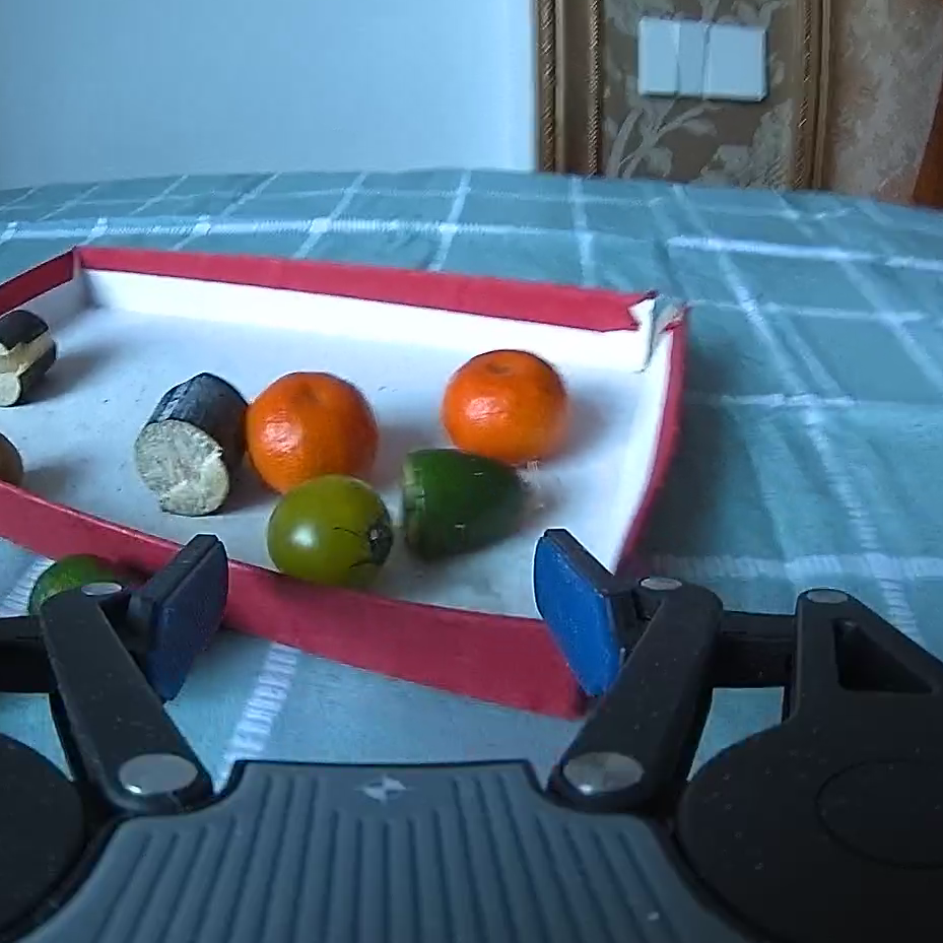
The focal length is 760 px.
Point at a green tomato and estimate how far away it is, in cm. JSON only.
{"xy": [332, 529], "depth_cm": 19.9}
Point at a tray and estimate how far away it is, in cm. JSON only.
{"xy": [390, 622], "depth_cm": 16.9}
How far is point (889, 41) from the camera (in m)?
0.856
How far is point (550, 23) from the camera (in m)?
0.776
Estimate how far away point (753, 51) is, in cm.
80.5
